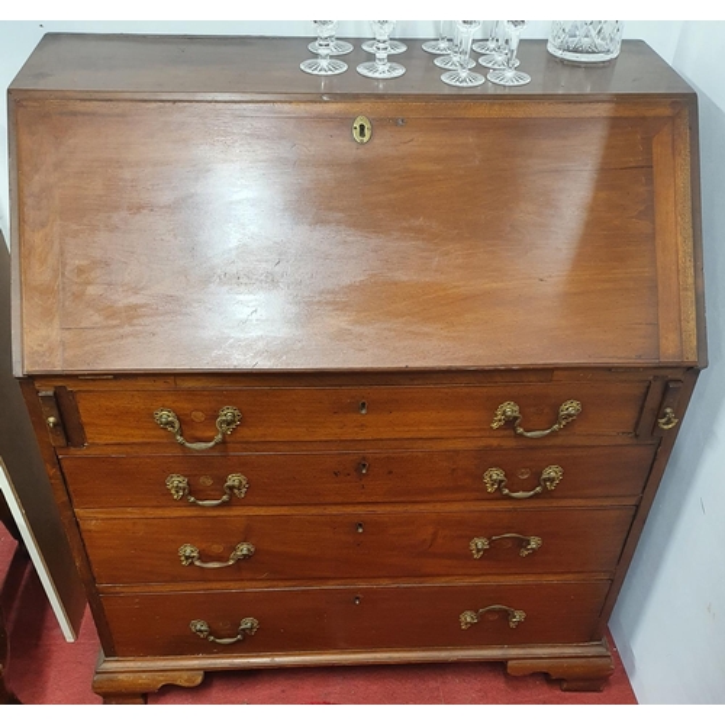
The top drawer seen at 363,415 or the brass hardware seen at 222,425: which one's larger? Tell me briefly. The top drawer, in real size.
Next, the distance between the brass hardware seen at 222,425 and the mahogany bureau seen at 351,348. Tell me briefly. Roughly 0.2 meters in a straight line.
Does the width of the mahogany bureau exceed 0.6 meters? Yes.
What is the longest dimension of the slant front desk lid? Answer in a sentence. My estimate is 0.9 meters.
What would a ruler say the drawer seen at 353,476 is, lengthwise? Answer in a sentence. My estimate is 0.8 meters.
